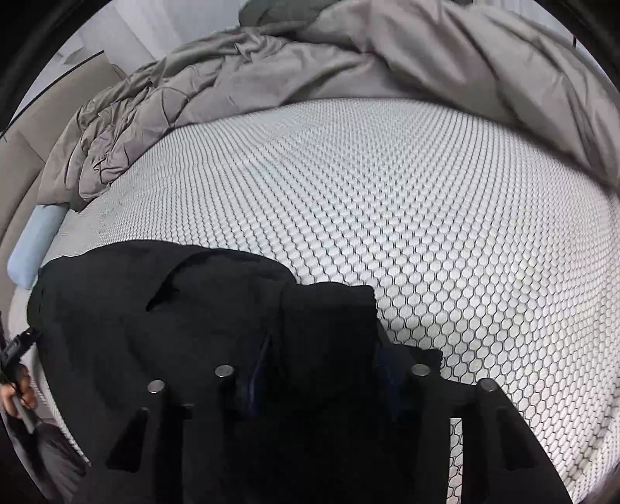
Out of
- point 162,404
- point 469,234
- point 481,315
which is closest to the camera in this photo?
point 162,404

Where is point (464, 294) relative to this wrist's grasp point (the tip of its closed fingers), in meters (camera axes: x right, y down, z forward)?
(0.104, -0.017, 0.016)

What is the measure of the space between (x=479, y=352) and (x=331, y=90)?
43.7cm

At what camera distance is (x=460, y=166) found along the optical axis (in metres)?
0.204

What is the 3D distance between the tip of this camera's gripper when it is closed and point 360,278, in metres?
0.061

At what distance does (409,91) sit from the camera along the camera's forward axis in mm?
294

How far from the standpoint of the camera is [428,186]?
20.0 centimetres

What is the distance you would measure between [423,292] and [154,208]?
14.85 inches

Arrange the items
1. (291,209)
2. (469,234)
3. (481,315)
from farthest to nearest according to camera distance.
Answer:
1. (291,209)
2. (469,234)
3. (481,315)

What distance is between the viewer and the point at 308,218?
0.711 feet

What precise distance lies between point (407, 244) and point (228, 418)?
0.166 m

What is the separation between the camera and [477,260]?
0.153m

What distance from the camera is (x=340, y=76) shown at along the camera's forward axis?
12.60 inches

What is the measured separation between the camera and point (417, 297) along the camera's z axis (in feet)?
0.507

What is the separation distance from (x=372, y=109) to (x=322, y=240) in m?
0.262

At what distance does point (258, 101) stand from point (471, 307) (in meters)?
0.488

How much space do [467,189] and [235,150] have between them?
1.066 ft

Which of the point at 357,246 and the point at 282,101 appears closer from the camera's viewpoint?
the point at 357,246

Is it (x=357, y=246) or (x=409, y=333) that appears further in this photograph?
(x=357, y=246)

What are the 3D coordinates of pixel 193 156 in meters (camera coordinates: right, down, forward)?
(-0.220, -0.200, 0.362)

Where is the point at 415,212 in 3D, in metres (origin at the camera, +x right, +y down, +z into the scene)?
(0.086, -0.047, 0.189)

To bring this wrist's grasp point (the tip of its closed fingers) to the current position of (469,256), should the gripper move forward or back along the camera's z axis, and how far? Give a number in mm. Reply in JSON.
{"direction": "forward", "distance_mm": 28}

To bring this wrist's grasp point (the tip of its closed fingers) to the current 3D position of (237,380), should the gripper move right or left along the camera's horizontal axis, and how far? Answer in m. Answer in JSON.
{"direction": "left", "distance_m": 0.029}

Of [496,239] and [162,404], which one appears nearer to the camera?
[162,404]

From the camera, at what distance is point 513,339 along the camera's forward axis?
117 mm

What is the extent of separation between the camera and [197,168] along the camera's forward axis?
332mm

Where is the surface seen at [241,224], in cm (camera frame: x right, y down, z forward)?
(-7.5, -4.4, 23.7)
